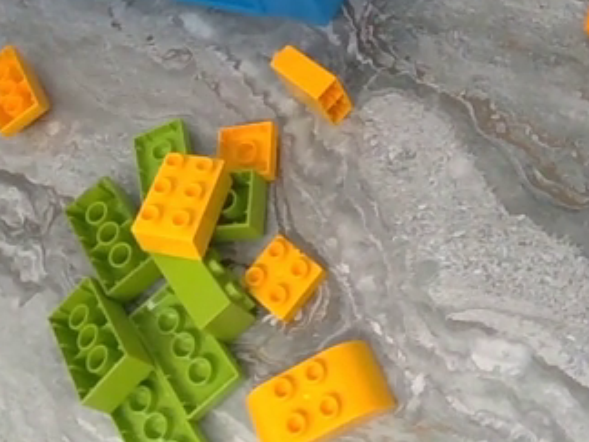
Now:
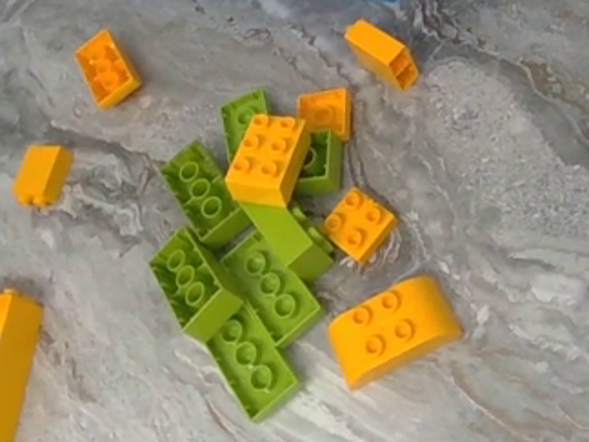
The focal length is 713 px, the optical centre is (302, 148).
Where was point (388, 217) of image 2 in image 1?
[315, 270]
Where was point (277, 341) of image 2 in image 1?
[190, 412]
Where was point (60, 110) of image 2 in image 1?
out of view
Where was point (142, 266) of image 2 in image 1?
[44, 318]
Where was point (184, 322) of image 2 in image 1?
[84, 393]
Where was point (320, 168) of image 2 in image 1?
[241, 213]
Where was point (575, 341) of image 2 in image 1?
[518, 417]
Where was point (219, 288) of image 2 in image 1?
[123, 353]
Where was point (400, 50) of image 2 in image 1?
[331, 81]
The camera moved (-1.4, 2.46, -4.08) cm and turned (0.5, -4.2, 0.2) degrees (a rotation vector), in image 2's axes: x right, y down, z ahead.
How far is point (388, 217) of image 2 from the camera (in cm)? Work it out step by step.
Same point in image 1: (315, 270)
Lens distortion: small
With the camera's turn undone = (315, 270) rotated by (-0.5, 4.2, -0.2) degrees = (368, 277)
Disparity in y = 277 − 217 = 60 px
Pixels from centre = 277 − 148 = 129 px
Depth = (focal length × move down − pixels from centre × move ahead) / disparity = (713 × 2.46 − 129 × (-4.08)) / 60 = (1753.98 − (-526.32)) / 60 = 2280.3 / 60 = 38.0 cm
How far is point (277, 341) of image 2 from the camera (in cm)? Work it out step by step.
Same point in image 1: (190, 412)
Lens distortion: small
With the camera's turn undone = (190, 412) rotated by (-0.5, 4.2, -0.2) degrees = (244, 417)
Disparity in y = 417 − 341 = 76 px
Pixels from centre = 417 − 148 = 269 px
Depth = (focal length × move down − pixels from centre × move ahead) / disparity = (713 × 2.46 − 269 × (-4.08)) / 76 = (1753.98 − (-1097.52)) / 76 = 2851.5 / 76 = 37.5 cm
